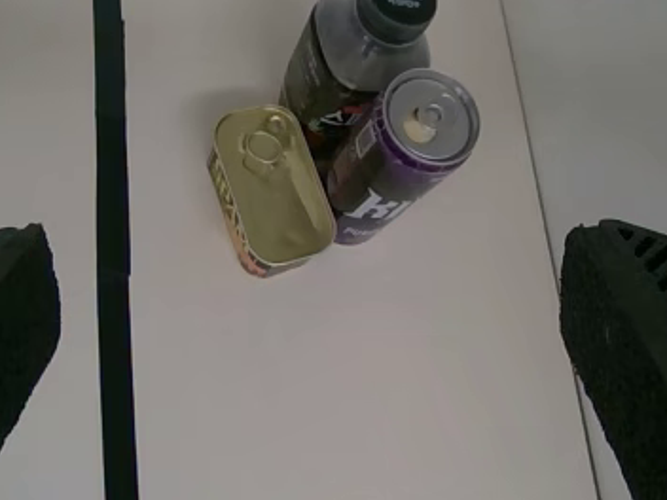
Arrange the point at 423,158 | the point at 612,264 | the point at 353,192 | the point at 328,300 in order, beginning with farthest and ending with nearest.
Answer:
the point at 328,300 → the point at 353,192 → the point at 423,158 → the point at 612,264

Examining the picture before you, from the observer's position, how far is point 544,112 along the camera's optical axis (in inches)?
22.14

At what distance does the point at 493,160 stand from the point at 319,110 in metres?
0.18

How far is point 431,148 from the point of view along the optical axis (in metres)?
0.38

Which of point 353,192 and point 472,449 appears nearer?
point 353,192

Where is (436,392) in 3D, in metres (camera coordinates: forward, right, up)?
(0.501, 0.069, -0.094)

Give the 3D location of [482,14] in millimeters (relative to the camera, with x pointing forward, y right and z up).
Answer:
(600, 123, 195)

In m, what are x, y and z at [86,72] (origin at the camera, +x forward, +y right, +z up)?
(0.489, -0.163, 0.117)

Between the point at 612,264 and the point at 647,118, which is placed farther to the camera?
the point at 647,118

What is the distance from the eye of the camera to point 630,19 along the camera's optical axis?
466 millimetres

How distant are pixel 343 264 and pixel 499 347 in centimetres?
12.5

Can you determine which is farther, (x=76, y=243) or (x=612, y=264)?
(x=76, y=243)

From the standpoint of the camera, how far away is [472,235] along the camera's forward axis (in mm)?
541

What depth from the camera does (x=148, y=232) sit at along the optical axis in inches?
18.64

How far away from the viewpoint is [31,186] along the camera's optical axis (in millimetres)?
460

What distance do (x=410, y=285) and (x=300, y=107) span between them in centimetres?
14.6

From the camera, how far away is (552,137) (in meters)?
0.55

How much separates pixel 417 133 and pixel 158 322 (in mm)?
200

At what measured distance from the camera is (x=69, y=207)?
1.519 ft

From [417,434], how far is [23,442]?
0.771 feet

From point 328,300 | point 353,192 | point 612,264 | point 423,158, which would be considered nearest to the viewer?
point 612,264

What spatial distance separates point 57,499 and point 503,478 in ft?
0.90

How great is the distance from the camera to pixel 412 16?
0.38 meters
